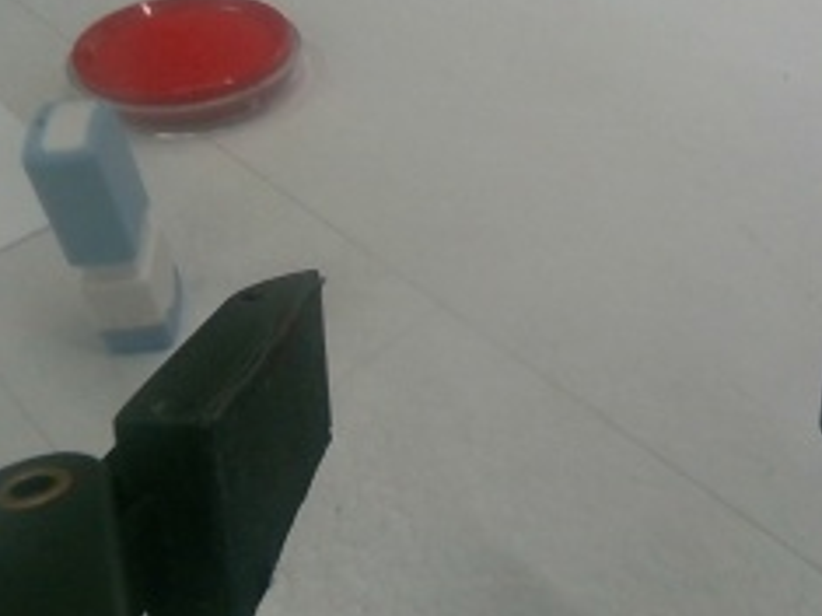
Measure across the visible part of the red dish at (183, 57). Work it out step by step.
Actual size: about 7.4 cm
Edges: (75, 73), (294, 51)
Size in pixels = sqrt((294 - 75)^2 + (73 - 51)^2) = 220 px
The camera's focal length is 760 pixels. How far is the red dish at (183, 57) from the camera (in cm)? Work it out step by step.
Distance = focal length * actual size / size in pixels = 760 * 7.4 / 220 = 25.6 cm
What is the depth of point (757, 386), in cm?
19.3
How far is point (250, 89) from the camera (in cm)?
25.7
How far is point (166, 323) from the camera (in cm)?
18.7
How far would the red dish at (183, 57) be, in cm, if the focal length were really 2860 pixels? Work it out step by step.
Distance = focal length * actual size / size in pixels = 2860 * 7.4 / 220 = 96.2 cm
